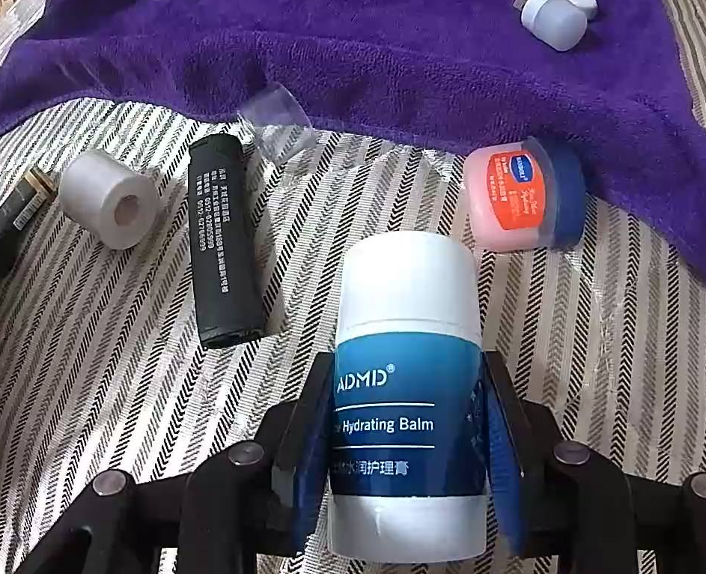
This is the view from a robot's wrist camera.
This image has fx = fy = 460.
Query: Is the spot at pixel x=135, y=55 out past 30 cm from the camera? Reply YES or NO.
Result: NO
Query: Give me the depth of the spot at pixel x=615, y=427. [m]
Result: 0.111 m
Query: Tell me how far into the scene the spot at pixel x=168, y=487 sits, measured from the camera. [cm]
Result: 7.8 cm
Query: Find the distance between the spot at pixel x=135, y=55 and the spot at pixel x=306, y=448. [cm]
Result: 17.0 cm
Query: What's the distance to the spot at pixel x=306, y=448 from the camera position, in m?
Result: 0.083 m
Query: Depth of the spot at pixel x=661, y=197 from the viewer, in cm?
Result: 12.2 cm
